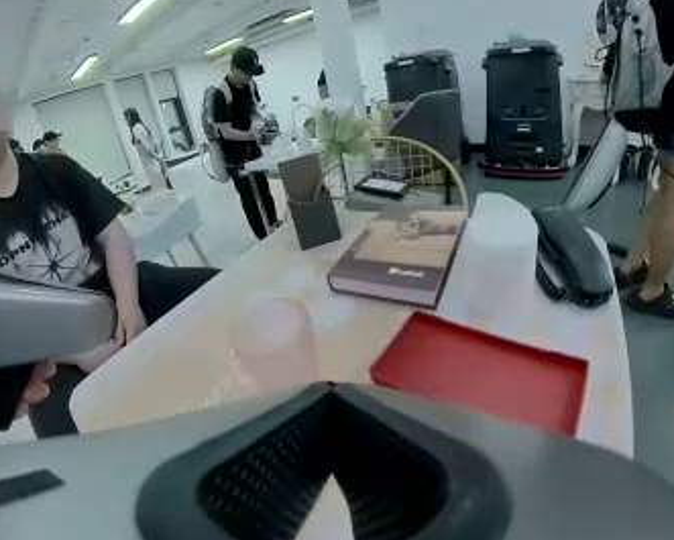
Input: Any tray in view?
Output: yes
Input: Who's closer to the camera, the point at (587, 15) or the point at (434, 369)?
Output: the point at (434, 369)
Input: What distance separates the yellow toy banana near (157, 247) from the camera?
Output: not in the image
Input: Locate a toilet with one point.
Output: can't see any toilet
